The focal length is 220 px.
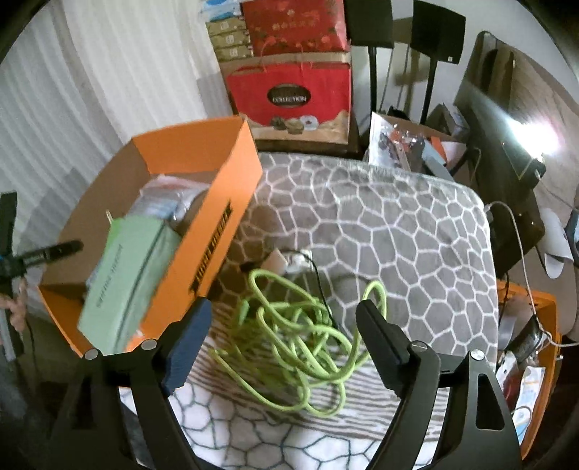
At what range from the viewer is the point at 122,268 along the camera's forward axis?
146 millimetres

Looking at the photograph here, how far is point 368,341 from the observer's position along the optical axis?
3.47 inches

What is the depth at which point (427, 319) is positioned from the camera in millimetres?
175

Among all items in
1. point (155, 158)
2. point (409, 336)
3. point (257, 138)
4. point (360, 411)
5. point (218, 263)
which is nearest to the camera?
point (360, 411)

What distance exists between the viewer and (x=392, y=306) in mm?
189

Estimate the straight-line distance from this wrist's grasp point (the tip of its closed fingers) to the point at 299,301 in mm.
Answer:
81

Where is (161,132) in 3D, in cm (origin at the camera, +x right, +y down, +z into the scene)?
(-18.6, -16.3, 27.2)

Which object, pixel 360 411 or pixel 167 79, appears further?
pixel 167 79

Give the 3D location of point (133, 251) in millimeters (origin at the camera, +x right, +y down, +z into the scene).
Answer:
(-123, 10, 152)

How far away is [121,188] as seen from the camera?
0.295m

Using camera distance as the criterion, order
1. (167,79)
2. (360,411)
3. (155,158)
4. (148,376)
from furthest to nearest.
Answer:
(167,79) > (155,158) > (360,411) > (148,376)

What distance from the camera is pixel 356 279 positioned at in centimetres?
20.9

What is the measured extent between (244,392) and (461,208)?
0.339 m

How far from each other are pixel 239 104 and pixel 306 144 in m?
0.233

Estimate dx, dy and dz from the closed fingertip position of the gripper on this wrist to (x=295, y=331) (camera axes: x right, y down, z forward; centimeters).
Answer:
(0.8, 3.5, 3.5)

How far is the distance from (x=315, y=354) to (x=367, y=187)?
206mm

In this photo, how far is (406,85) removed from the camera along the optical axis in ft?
2.229

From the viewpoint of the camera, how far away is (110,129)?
315mm

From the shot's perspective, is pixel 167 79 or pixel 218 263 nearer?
pixel 218 263

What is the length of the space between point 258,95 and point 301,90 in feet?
0.383

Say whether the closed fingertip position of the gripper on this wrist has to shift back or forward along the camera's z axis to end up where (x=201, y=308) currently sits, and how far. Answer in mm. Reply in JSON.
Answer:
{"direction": "back", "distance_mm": 35}

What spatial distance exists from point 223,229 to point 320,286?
4.33 inches

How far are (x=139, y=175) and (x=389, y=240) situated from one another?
0.406 metres

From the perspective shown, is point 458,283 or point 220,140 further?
point 220,140

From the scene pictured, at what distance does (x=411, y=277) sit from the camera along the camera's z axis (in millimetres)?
200

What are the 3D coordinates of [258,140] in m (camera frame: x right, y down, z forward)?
(-0.080, -0.317, 0.658)

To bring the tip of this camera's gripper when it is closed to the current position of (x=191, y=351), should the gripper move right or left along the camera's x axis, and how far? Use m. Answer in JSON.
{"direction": "left", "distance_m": 0.040}
